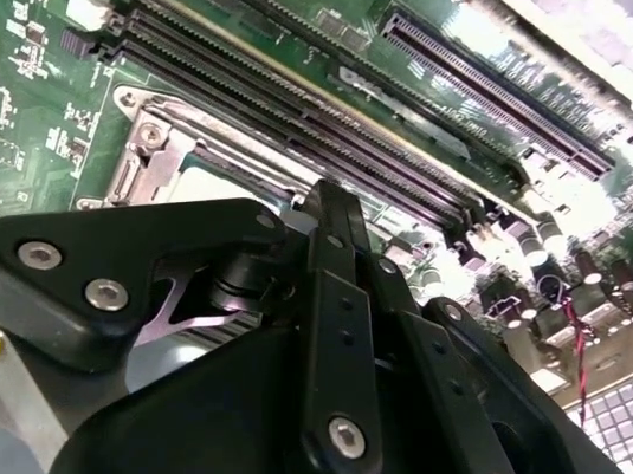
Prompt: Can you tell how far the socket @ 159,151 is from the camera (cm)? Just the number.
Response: 16.3

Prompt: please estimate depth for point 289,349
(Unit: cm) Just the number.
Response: 8.5

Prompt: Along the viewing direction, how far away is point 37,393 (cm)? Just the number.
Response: 6.7

